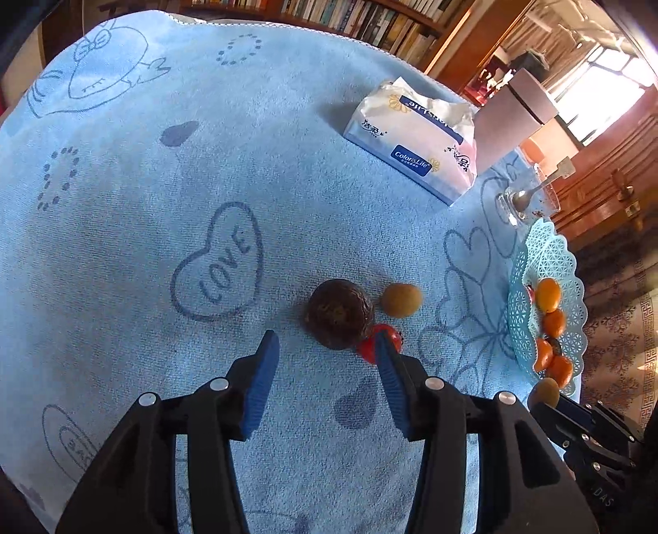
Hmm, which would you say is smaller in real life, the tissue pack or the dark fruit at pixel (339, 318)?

the dark fruit

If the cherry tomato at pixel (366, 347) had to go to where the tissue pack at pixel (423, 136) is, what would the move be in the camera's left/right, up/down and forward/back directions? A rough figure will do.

right: 6 cm, up: 16 cm, forward: 3 cm

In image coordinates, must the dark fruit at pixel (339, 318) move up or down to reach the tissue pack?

up

